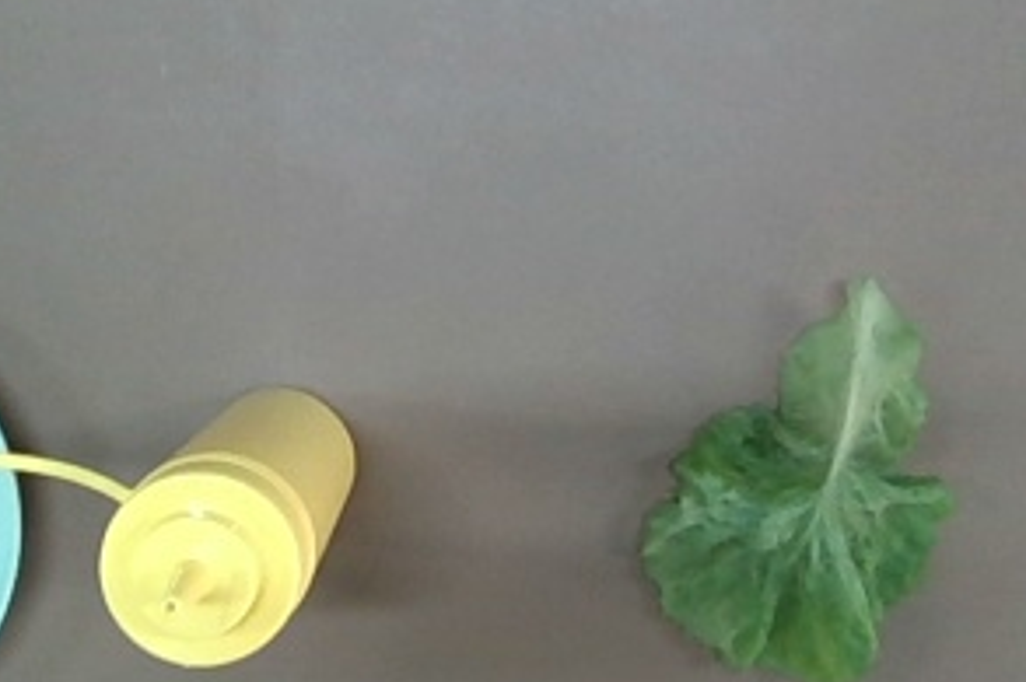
> Should a gripper that must stay clear of the yellow bottle near [218, 543] avoid moving left from the lettuce leaf near [786, 543], as seen by the camera?
Yes.
> If I exchange the positions of the lettuce leaf near [786, 543] and the yellow bottle near [218, 543], which way does the lettuce leaf near [786, 543] travel in this photo, left or right?
Left.
